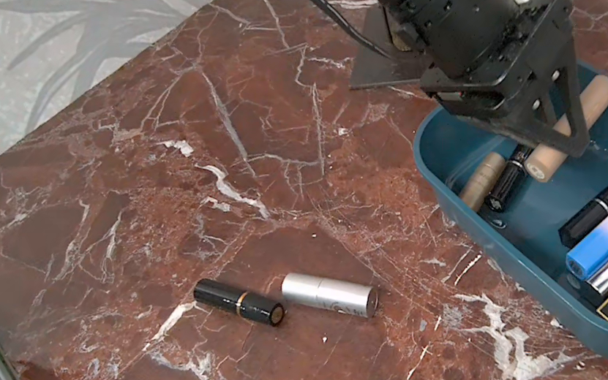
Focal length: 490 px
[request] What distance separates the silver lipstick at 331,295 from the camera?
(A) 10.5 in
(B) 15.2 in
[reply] (B) 15.2 in
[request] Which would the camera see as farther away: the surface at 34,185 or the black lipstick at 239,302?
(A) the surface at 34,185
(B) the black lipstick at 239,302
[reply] (A) the surface at 34,185
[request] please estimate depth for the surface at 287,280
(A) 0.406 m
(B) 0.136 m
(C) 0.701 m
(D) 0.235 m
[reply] (A) 0.406 m
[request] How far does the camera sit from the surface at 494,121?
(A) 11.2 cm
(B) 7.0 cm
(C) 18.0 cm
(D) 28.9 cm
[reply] (D) 28.9 cm
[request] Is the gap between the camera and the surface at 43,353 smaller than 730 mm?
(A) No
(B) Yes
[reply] (B) Yes
